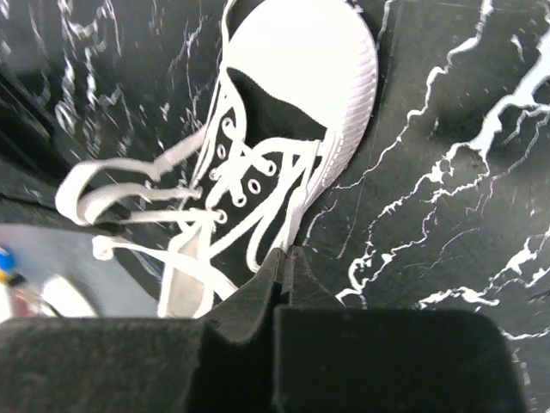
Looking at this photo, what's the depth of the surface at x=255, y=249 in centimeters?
About 23.1 cm from the camera.
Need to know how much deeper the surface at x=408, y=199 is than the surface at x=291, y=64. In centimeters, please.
Depth difference is 3.6 cm.
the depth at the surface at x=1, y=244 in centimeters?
Depth: 80.7 cm.
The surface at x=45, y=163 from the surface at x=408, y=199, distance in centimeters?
Best guess: 19.3 cm.
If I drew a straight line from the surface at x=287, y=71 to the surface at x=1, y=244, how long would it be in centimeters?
Looks like 85.4 cm.
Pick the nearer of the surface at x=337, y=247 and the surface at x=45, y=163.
Closer: the surface at x=45, y=163
